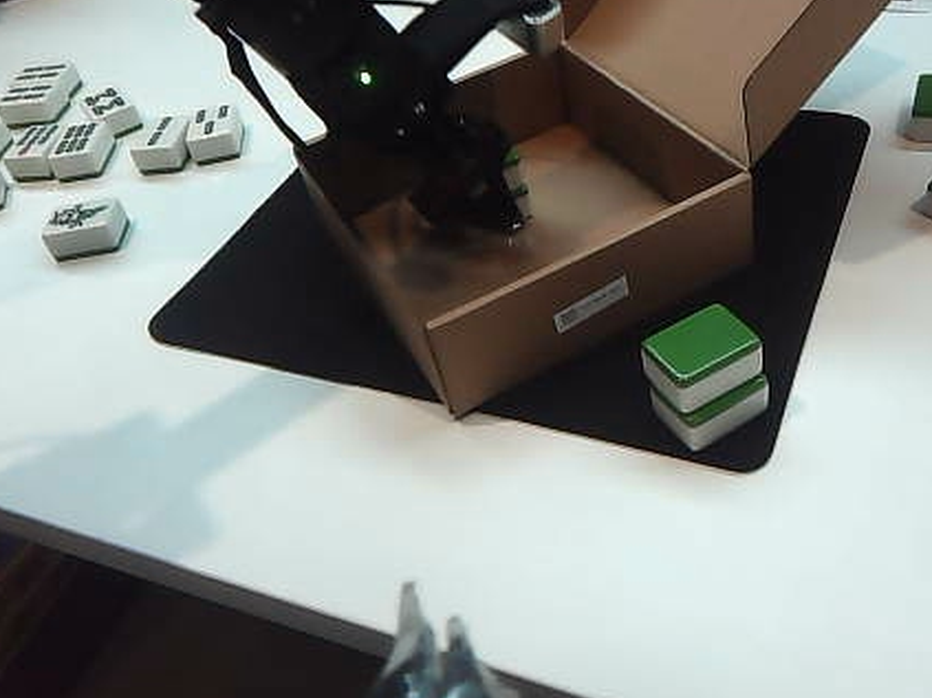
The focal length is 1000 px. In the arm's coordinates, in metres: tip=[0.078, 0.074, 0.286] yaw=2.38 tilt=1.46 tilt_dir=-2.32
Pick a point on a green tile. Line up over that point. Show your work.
Green tile: pixel (697, 346)
Spot straight below the gripper: below the image
Offset right in the image ≈ 0.043 m
Offset up in the image ≈ 0.272 m
Image right, in the arm's axes = (cos(yaw), sin(yaw)) = (cos(2.38), sin(2.38)) = (-0.724, 0.690)
Image up, in the arm's axes = (-sin(yaw), cos(yaw)) = (-0.690, -0.724)
Move = offset right × image right + offset up × image up = 0.043 × (-0.724, 0.690) + 0.272 × (-0.690, -0.724) = (-0.219, -0.167) m
Goal = tip + move = (0.078, 0.074) + (-0.219, -0.167) = (-0.141, -0.093) m
Length of the move = √((-0.219)² + (-0.167)²) = 0.275 m
Lined up to begin with (within 0.02 m)? 0.275 ≥ 0.02, so no
